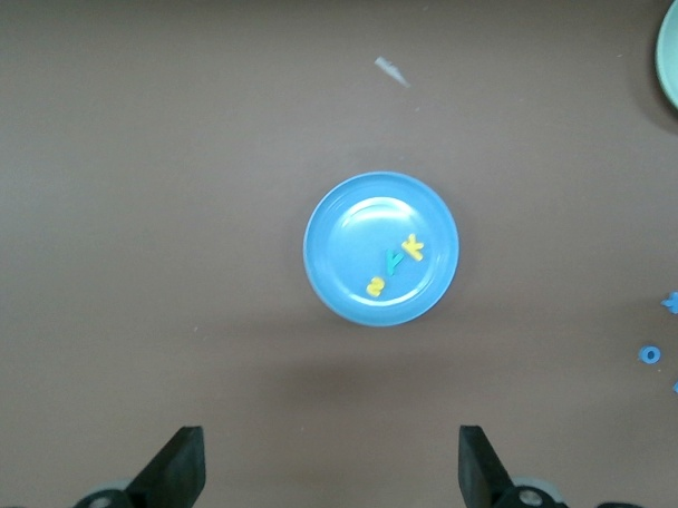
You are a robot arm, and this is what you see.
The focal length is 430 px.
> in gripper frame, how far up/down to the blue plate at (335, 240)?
Up by 6.9 centimeters.
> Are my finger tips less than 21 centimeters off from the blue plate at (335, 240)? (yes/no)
No.
